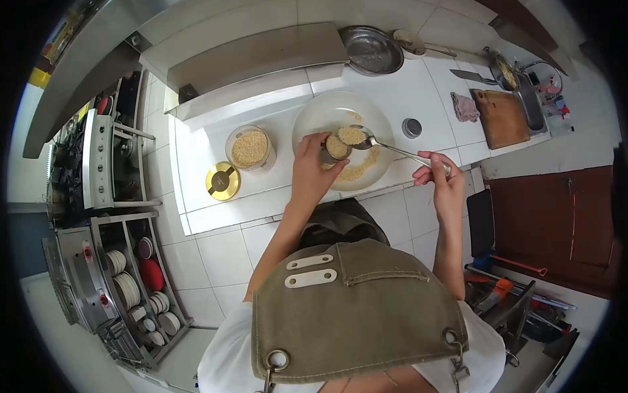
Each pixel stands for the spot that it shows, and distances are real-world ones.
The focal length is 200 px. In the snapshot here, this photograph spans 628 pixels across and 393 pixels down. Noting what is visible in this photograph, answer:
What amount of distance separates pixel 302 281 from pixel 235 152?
29.0 cm

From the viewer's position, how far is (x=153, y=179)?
1288 millimetres

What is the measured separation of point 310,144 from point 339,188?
0.152m

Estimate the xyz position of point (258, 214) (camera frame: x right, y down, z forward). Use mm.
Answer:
(-130, 43, 464)

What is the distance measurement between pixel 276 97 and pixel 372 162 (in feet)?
0.933

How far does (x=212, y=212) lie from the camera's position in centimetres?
46.1

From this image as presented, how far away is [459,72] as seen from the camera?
486 mm

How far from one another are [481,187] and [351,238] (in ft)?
5.799

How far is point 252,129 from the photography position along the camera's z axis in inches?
15.52

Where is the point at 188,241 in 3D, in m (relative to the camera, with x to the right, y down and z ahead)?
(-0.955, 0.347, 1.299)

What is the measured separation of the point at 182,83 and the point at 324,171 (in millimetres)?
550

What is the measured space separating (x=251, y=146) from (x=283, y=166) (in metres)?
0.095

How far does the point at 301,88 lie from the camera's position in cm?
45.6

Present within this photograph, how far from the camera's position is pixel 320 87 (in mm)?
466

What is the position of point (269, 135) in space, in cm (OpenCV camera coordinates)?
(-10.7, -14.6, 46.1)

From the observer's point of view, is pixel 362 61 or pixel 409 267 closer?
pixel 409 267

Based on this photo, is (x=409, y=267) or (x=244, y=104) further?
(x=244, y=104)

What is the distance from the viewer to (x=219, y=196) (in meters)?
0.450

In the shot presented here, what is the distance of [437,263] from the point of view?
0.314m

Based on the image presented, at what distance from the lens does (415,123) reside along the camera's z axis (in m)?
0.446
